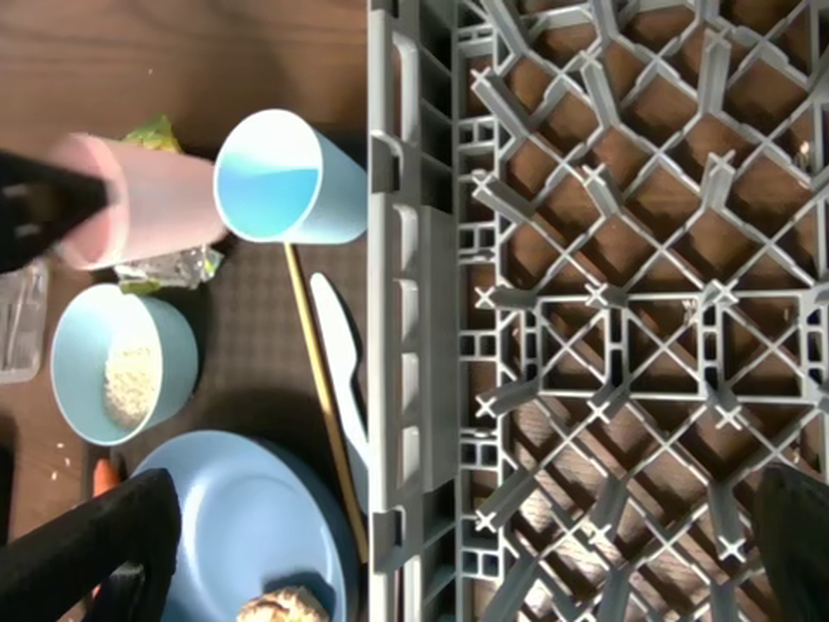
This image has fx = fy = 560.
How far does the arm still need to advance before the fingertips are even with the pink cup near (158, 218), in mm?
269 millimeters
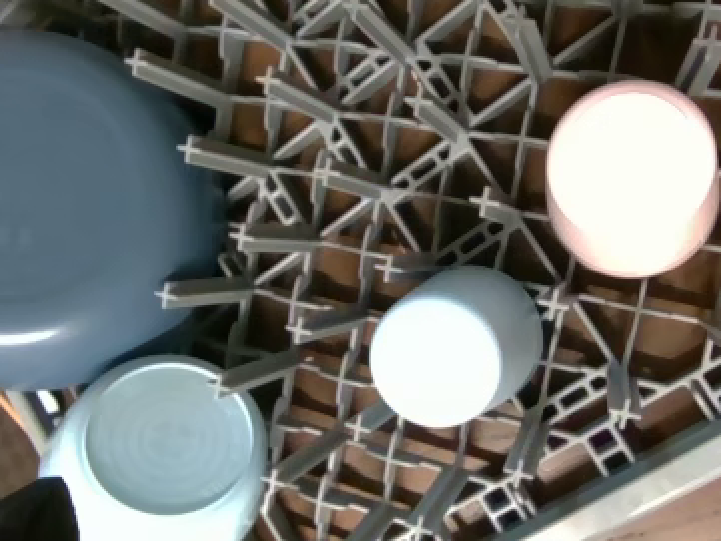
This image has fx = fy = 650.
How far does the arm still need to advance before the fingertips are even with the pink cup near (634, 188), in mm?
151 millimeters
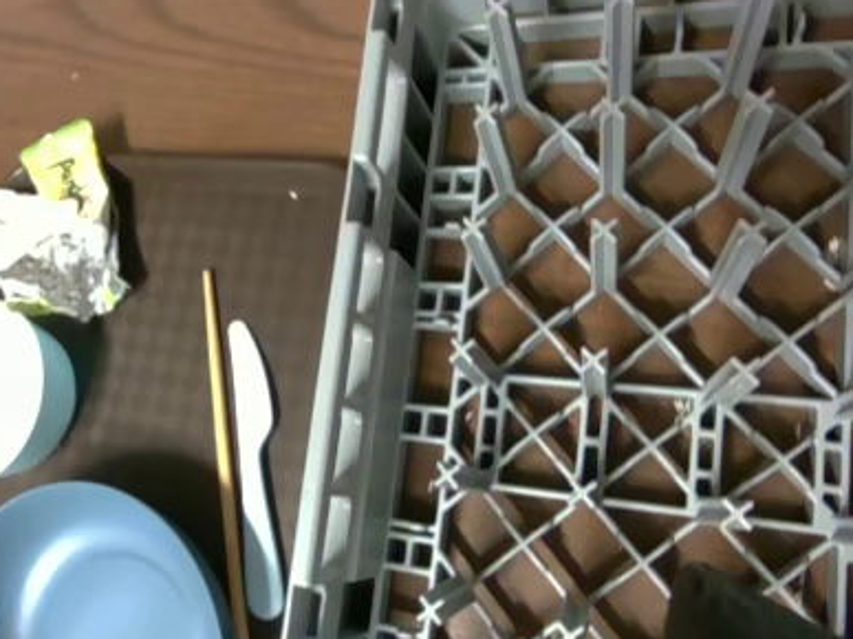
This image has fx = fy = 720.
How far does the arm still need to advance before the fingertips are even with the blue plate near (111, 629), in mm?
252 millimeters
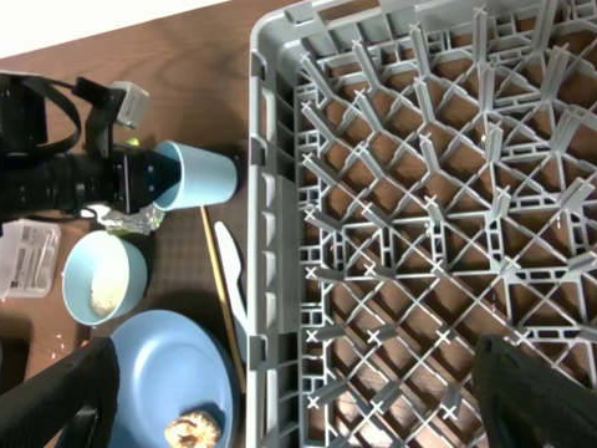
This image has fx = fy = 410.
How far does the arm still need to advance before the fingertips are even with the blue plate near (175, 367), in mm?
300 millimeters
